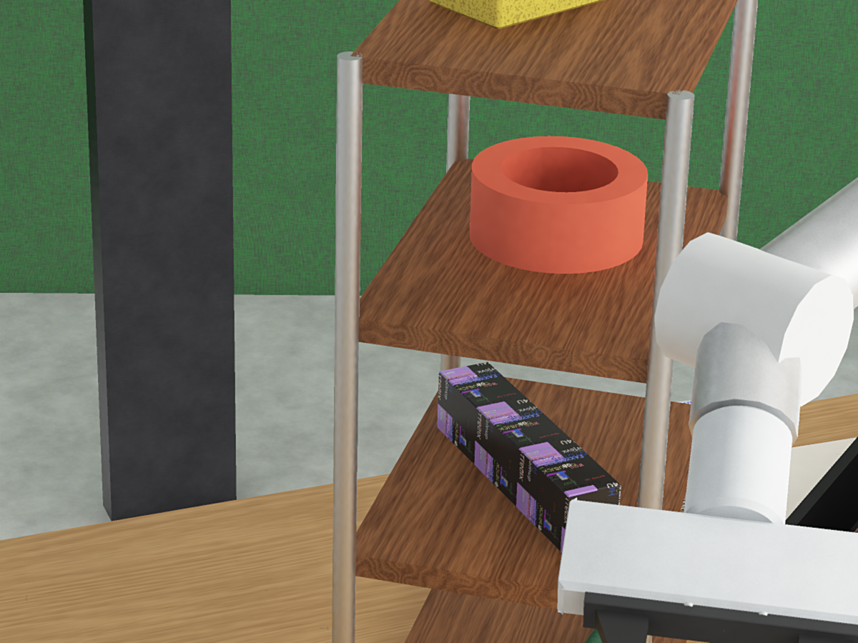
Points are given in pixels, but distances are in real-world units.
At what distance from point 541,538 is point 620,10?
34.5 cm

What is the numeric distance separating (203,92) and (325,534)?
5.128ft

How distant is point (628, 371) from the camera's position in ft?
4.73

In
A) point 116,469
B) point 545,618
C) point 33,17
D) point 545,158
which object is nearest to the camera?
point 545,158

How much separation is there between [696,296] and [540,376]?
2898mm

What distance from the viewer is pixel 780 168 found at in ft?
14.05

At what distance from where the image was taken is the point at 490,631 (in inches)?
69.91

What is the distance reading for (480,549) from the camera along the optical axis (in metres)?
1.56

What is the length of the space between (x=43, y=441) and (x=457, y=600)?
2.14 m

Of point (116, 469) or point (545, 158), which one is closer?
point (545, 158)

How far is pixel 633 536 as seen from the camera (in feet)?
3.71

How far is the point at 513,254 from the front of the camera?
5.063ft

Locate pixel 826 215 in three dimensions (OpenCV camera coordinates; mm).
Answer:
(200, -53, 1224)

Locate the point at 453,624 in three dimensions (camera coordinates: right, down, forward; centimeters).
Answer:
(1.8, 22.3, 178.3)

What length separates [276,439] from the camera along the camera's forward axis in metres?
3.88

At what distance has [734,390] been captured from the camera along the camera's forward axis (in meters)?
1.17

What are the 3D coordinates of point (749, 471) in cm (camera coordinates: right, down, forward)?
(15.0, 7.0, 113.9)

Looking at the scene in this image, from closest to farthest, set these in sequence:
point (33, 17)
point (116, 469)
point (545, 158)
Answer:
point (545, 158) → point (116, 469) → point (33, 17)

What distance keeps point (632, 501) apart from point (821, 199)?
277.4cm

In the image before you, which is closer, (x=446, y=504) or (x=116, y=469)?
(x=446, y=504)

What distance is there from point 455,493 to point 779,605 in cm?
53.6

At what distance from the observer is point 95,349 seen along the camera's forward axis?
4.15 m
